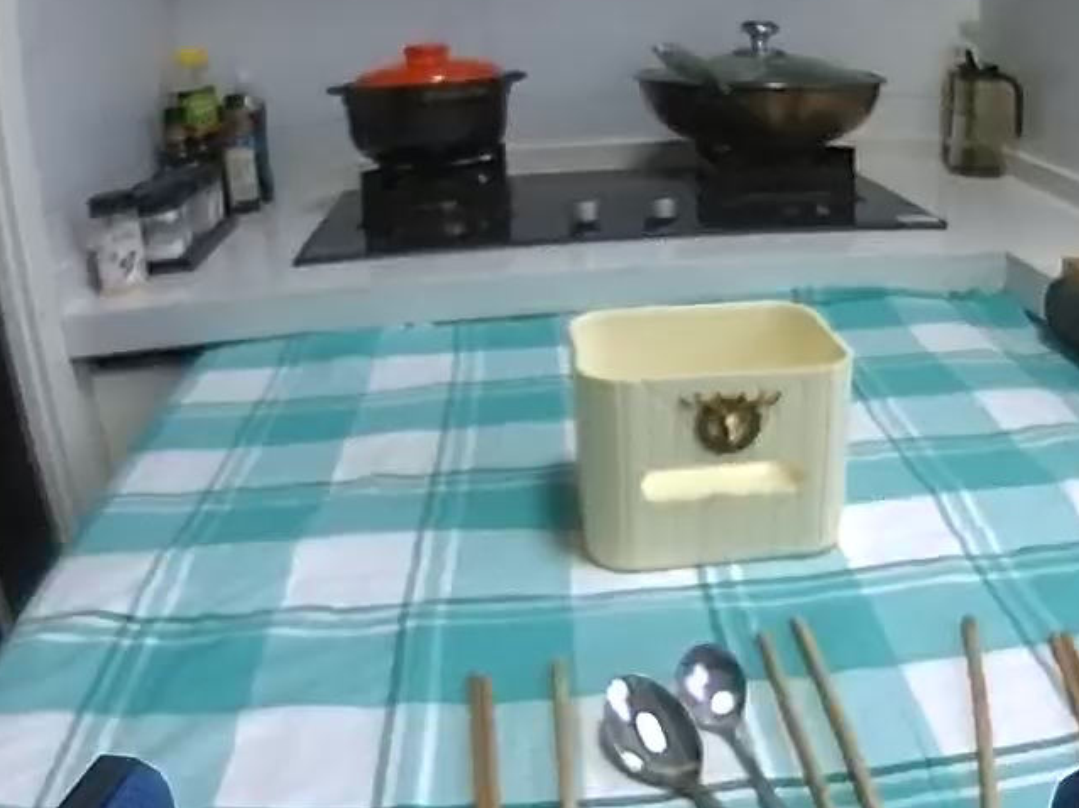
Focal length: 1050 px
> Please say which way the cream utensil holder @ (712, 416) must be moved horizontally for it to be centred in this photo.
left
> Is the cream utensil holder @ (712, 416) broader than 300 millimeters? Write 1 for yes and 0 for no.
0
